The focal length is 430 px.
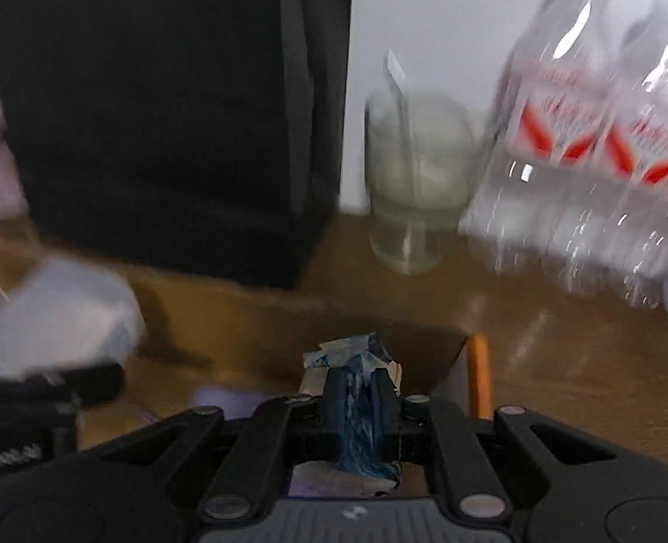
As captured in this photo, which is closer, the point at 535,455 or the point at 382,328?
the point at 535,455

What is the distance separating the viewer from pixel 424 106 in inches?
11.04

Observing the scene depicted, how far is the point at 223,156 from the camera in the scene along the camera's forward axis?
22.2 cm

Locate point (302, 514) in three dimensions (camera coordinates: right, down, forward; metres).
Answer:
(-0.005, 0.034, 0.055)

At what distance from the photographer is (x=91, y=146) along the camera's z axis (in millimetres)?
249

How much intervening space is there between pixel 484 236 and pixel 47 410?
0.299m

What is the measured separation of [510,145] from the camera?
9.51 inches

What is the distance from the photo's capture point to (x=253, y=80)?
185 millimetres

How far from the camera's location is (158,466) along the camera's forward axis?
6.4 cm

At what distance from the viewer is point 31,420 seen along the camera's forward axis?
0.334 ft

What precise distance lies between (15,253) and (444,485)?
266 mm

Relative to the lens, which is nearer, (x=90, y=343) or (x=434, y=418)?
(x=434, y=418)

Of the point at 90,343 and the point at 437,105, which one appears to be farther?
the point at 437,105

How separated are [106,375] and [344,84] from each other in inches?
9.32

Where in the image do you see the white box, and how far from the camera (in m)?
[58, 317], 0.159 m

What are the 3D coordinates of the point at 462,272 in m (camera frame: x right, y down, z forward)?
(0.094, 0.001, 0.310)

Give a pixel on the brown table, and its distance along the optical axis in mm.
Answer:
(618, 381), 242 mm

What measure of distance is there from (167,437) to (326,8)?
0.216 m

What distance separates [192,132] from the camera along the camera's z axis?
0.218 m

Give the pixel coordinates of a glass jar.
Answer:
(420,181)
